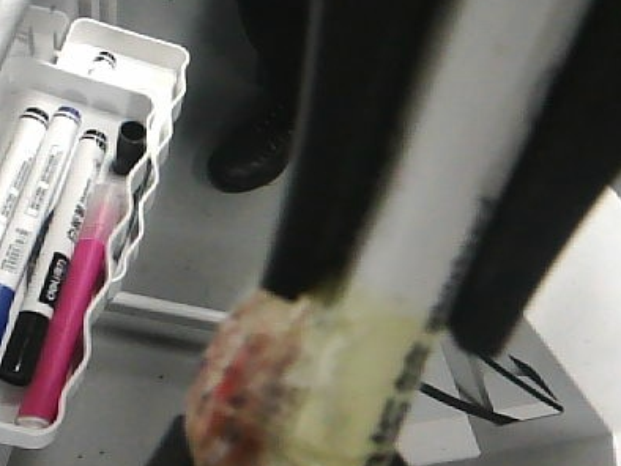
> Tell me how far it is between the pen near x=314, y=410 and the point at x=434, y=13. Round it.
approximately 4cm
